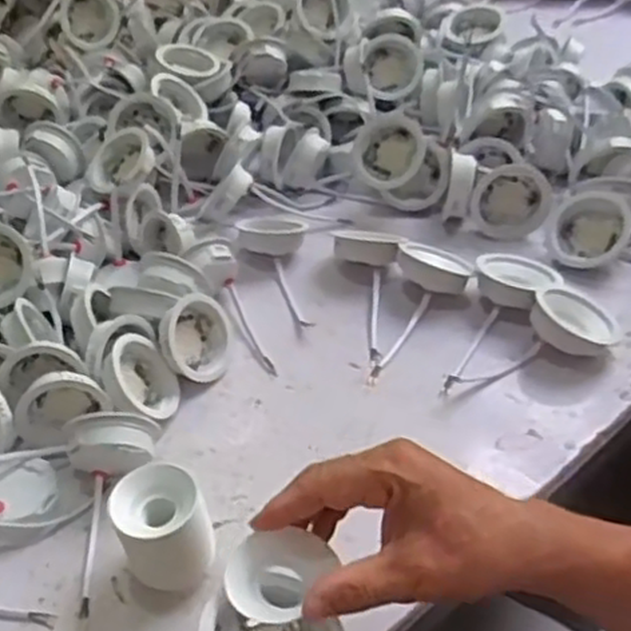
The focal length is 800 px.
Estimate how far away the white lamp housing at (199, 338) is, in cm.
68.1
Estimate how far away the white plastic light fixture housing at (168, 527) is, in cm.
52.4
